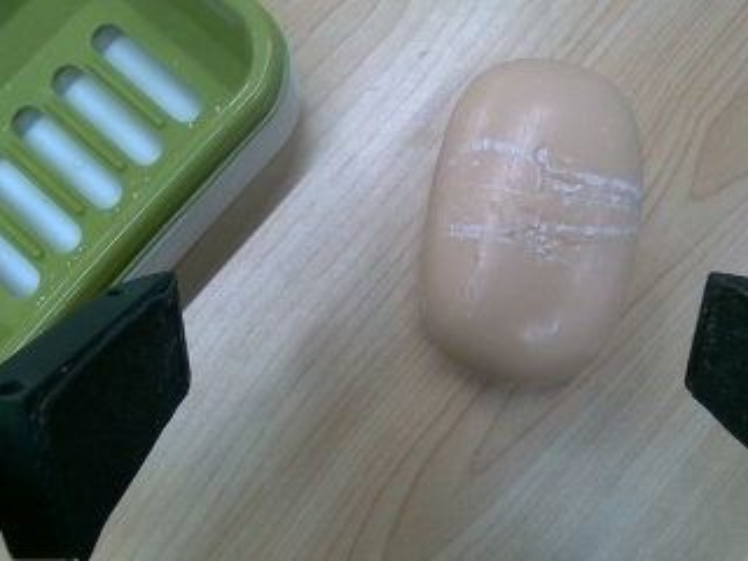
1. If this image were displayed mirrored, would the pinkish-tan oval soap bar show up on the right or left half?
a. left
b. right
a. left
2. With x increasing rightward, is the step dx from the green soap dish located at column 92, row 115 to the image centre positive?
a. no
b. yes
b. yes
